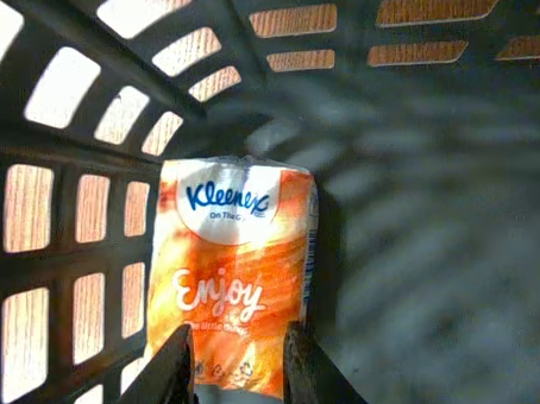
The distance from the fingertips to the tissue pack seen at (234, 256) is 3.2 centimeters.
The horizontal and vertical correction to target the basket seen at (478, 233) is 8.4 centimeters to the right and 0.5 centimeters up.
Seen from the camera, the basket seen at (478, 233) lies at a depth of 13.4 centimeters.
